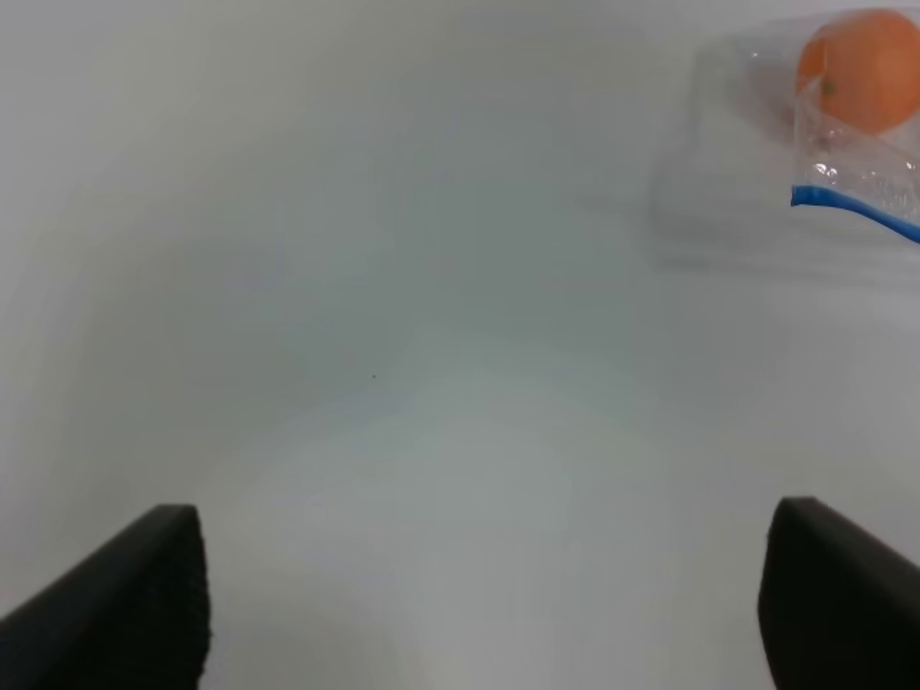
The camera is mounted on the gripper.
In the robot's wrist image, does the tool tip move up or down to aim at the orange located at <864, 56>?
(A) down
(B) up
(B) up
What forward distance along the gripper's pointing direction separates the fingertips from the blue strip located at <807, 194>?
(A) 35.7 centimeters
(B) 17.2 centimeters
(A) 35.7 centimeters
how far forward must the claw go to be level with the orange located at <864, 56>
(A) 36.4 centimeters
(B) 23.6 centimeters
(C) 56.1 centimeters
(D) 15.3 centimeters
(A) 36.4 centimeters
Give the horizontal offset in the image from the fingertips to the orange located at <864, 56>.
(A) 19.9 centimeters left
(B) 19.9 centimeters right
(B) 19.9 centimeters right
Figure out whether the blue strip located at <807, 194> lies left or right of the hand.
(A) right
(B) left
(A) right
